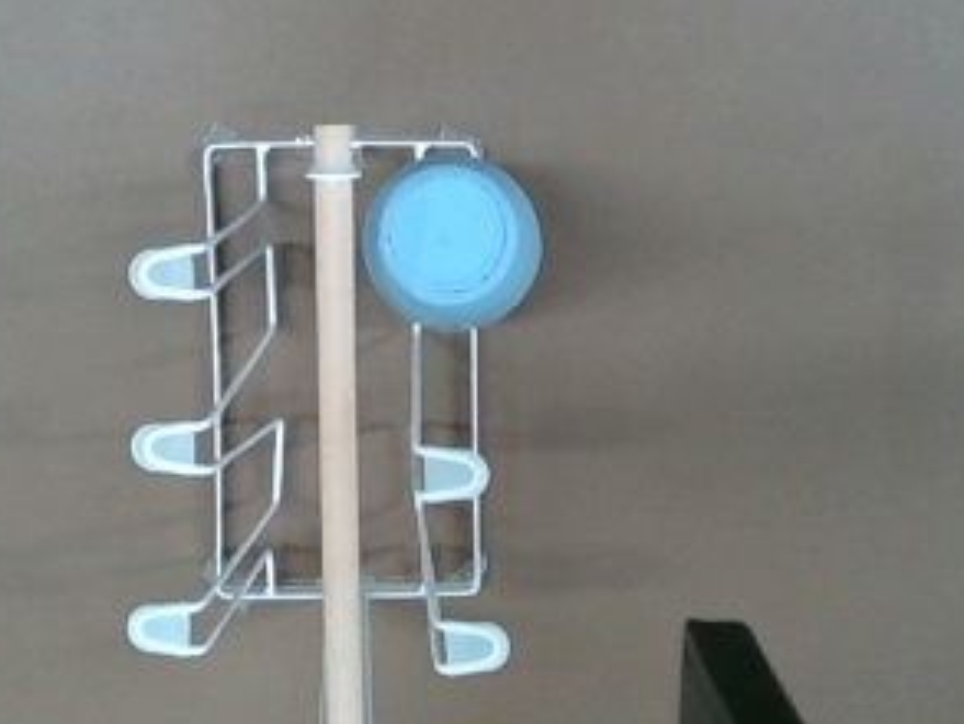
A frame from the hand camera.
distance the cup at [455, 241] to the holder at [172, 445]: 13.3 centimeters
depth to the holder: 48.6 centimeters
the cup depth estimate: 47.2 centimeters
